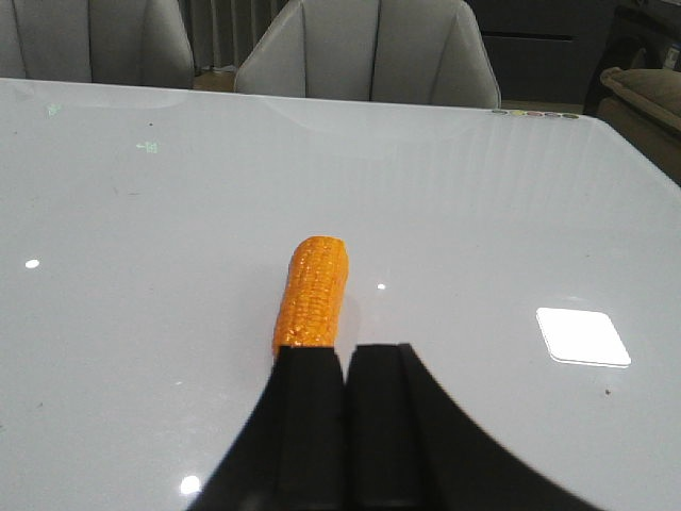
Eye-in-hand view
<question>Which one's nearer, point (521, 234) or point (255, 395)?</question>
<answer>point (255, 395)</answer>
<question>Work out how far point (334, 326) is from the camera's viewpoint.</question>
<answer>0.345 m</answer>
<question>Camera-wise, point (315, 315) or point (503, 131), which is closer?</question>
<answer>point (315, 315)</answer>
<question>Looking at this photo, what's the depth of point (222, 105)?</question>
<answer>0.822 m</answer>
